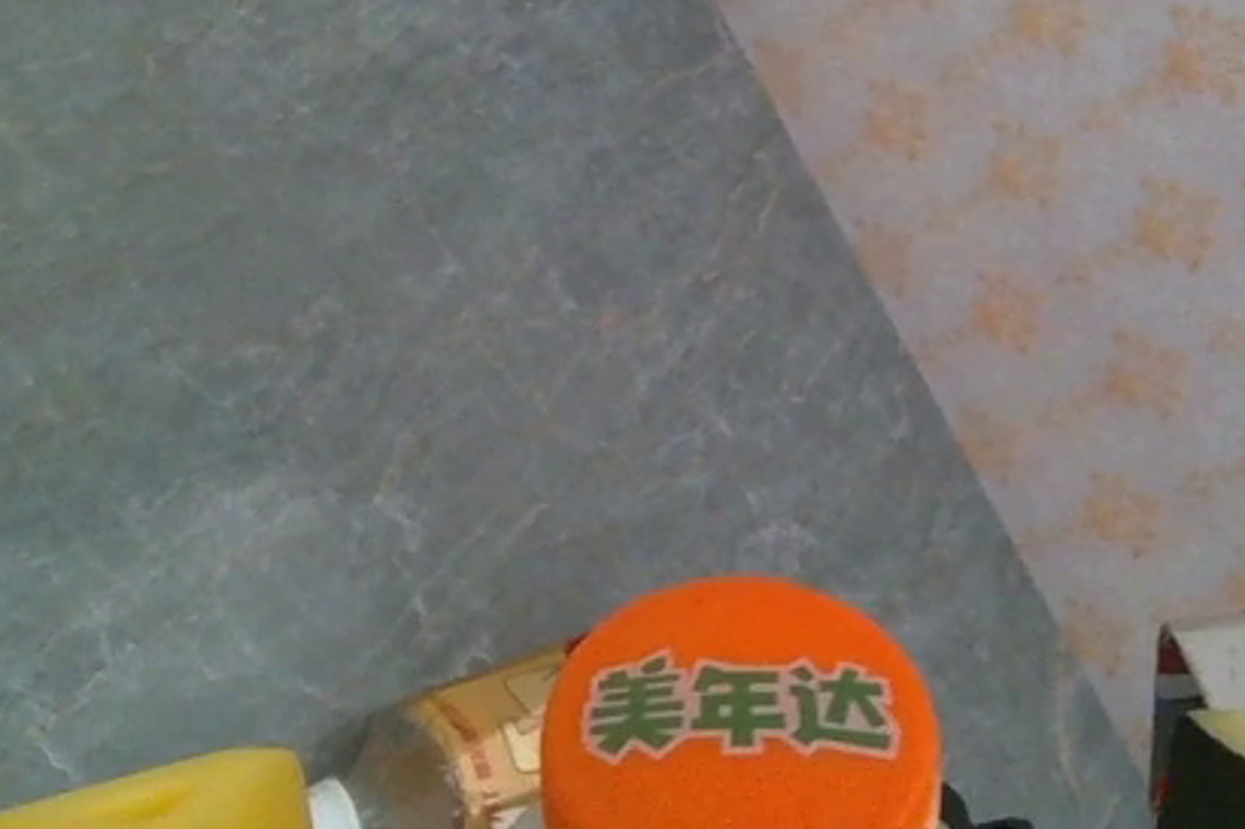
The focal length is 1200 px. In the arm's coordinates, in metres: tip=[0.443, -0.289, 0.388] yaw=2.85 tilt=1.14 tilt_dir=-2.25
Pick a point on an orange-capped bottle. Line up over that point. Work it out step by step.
Orange-capped bottle: pixel (739, 769)
Spot straight below the gripper: (732, 772)
Error right in the picture ≈ -0.006 m
Error up in the picture ≈ -0.001 m
Picture right, in the arm's axes = (cos(yaw), sin(yaw)) = (cos(2.85), sin(2.85)) = (-0.958, 0.287)
Picture up, in the arm's axes = (-sin(yaw), cos(yaw)) = (-0.287, -0.958)
Move = error right · picture right + error up · picture up = -0.006 · (-0.958, 0.287) + (-0.001) · (-0.287, -0.958) = (0.006, -0.001) m
Goal = tip + move = (0.443, -0.289) + (0.006, -0.001) = (0.449, -0.290) m
Length of the move = √(0.006² + (-0.001)²) = 0.006 m
Lined up before moving (within 0.02 m)? 0.006 < 0.02, so yes
